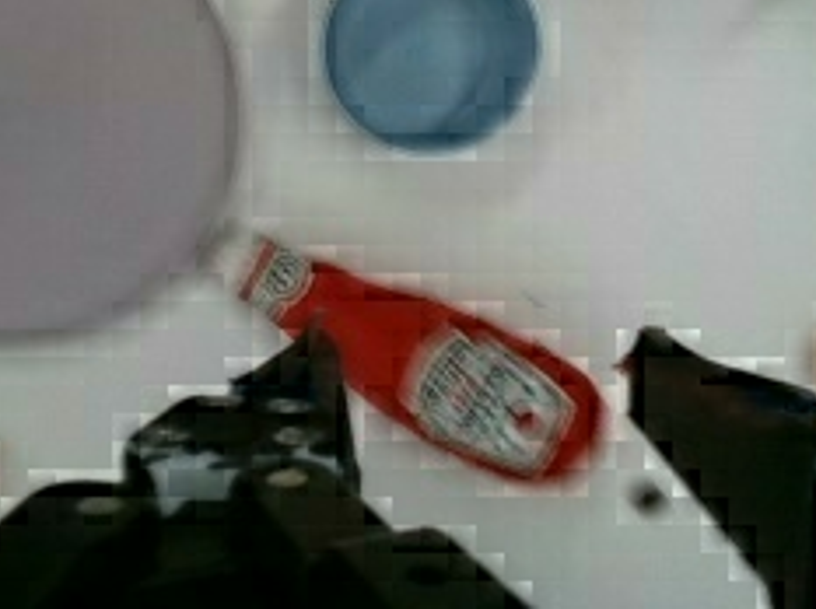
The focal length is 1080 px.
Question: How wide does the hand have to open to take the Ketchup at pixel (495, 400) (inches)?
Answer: Approximately 2.3 in

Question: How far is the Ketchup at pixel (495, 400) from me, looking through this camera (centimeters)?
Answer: Approximately 51.9 cm

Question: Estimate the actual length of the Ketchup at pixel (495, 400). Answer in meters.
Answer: Approximately 0.208 m

